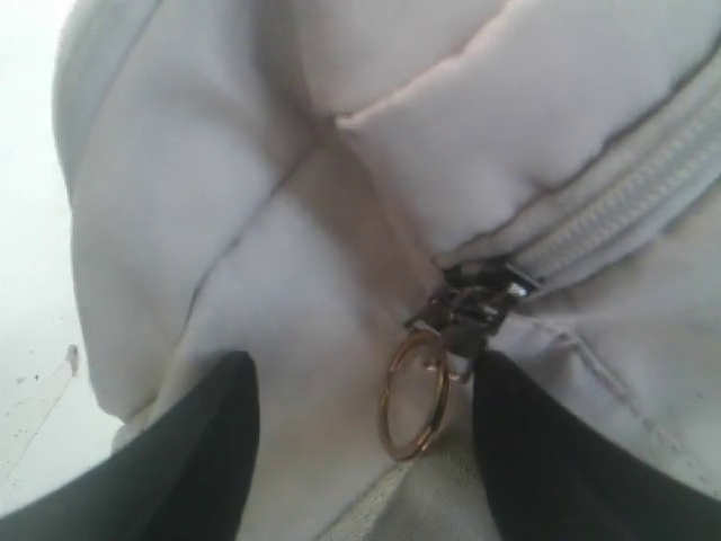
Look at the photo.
[request] Quick one: depth of pixel <37, 120>?
[reply] around 13.4 inches
[request] How far into the scene is pixel <107, 304>, counting from the camera?
[reply] around 4.7 inches
[request] What is the distance between the camera and pixel <175, 160>?
[reply] around 4.1 inches
[request] From pixel <153, 26>, how far is pixel <107, 304>?
[reply] around 2.3 inches
[request] What's the distance to pixel <335, 322> from the camera position?
[reply] around 4.7 inches
[request] At what distance from the camera does pixel <177, 445> appear?
[reply] around 3.1 inches
[request] Camera-to-pixel <153, 26> range?
[reply] around 3.7 inches
[request] Checking: how far is pixel <501, 30> from my camera right now?
[reply] around 3.3 inches
